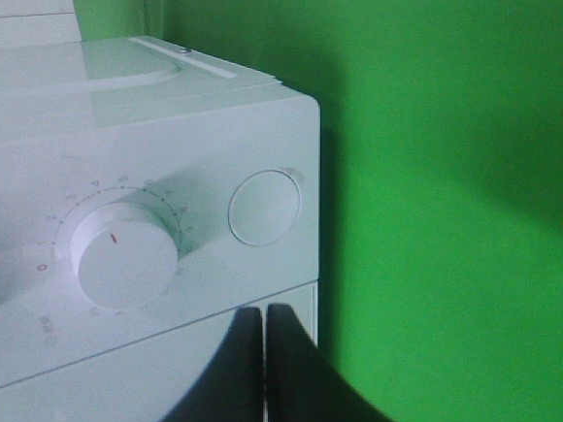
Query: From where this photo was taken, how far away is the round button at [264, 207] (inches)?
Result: 8.4 in
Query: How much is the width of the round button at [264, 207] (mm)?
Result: 36 mm
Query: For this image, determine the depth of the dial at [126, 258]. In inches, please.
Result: 6.9 in
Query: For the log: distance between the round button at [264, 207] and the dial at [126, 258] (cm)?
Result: 6.5 cm
